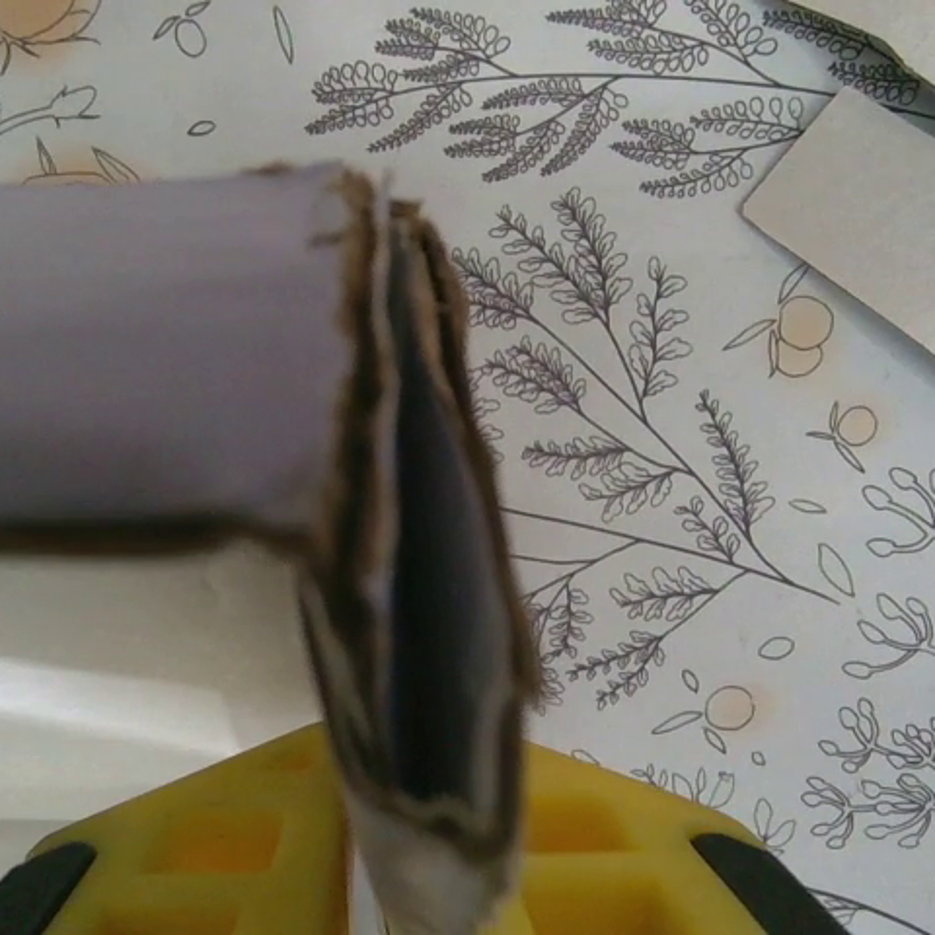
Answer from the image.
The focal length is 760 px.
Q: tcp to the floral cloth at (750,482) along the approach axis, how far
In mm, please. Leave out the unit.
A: 48
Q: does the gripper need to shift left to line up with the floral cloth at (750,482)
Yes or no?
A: No
